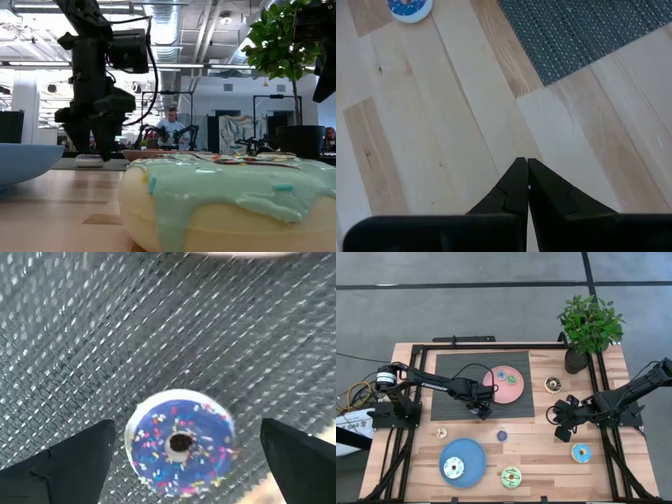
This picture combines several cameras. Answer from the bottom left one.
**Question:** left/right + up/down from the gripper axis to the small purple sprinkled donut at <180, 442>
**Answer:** Left 0.5 centimetres, down 0.3 centimetres

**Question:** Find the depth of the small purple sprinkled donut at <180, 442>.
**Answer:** Approx. 10.7 centimetres

